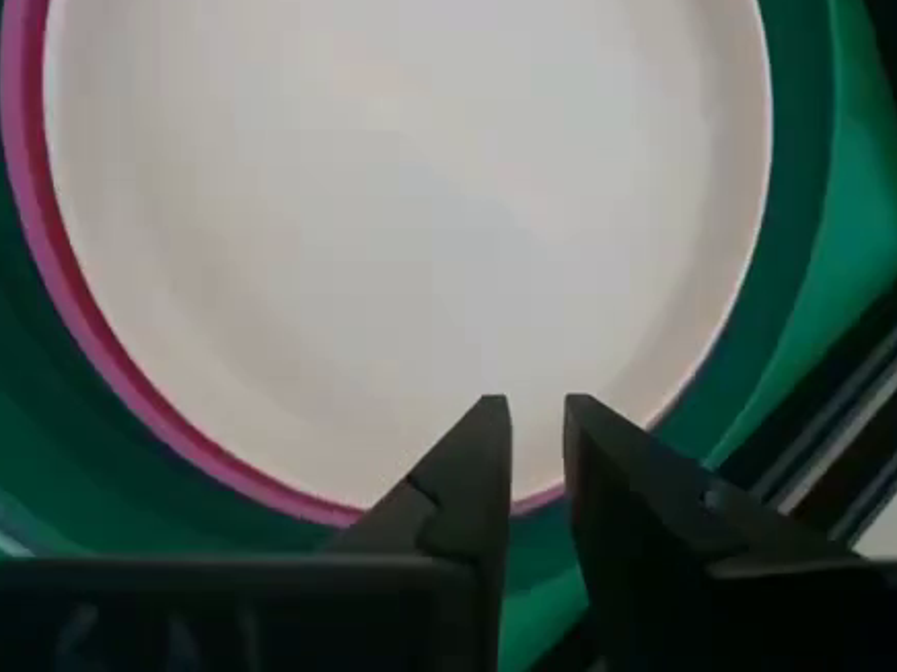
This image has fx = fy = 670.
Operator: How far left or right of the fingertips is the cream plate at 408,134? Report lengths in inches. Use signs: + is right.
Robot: -1.0
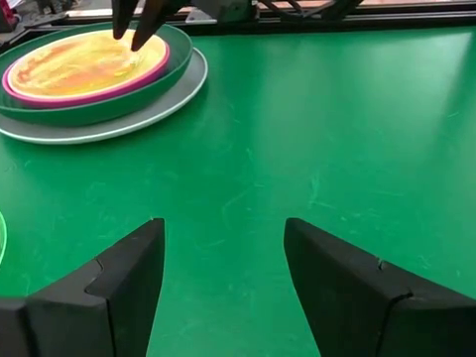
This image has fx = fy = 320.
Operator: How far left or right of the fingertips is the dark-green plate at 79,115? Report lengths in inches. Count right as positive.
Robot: -4.7
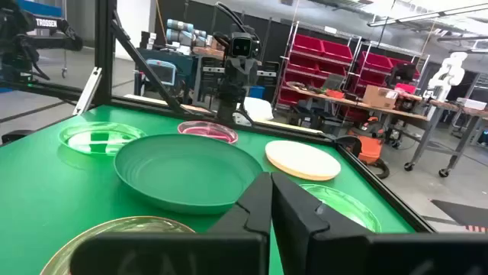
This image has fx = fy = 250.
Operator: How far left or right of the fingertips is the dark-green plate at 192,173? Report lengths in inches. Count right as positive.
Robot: -4.3
